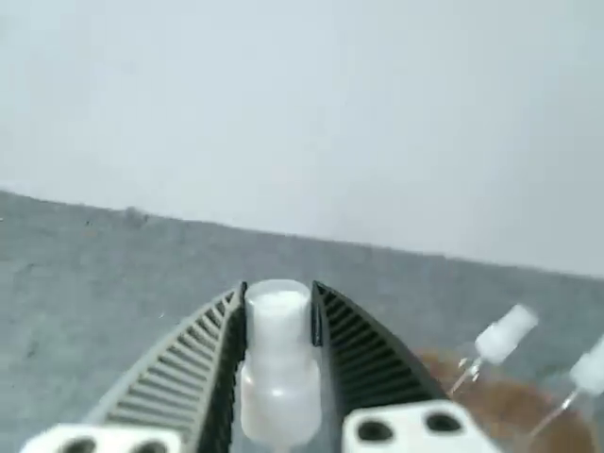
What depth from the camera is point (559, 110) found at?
425 mm

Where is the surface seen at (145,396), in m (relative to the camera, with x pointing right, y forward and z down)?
(-0.030, 0.082, 0.032)

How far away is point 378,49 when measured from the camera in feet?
1.328

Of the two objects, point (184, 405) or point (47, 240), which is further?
point (47, 240)

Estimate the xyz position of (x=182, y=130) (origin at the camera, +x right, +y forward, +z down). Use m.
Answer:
(-0.132, 0.477, -0.112)

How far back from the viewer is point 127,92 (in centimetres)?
45.5

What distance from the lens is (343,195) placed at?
50.5 cm

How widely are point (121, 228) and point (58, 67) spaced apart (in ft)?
0.583

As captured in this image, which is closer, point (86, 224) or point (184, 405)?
point (184, 405)

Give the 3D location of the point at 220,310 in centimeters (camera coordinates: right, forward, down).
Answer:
(-2.2, 11.5, 2.1)

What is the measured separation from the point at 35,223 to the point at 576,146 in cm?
58.8

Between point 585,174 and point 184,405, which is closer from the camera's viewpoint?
point 184,405

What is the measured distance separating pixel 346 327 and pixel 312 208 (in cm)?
41.9

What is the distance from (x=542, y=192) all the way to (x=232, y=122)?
356 mm

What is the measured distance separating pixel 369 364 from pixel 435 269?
42.9cm

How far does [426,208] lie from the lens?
0.505 m

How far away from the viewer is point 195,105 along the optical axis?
0.457 m

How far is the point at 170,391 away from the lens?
0.084m

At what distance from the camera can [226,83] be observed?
1.442 feet

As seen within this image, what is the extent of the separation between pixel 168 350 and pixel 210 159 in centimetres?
42.0

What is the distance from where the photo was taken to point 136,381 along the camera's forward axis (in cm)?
8.6
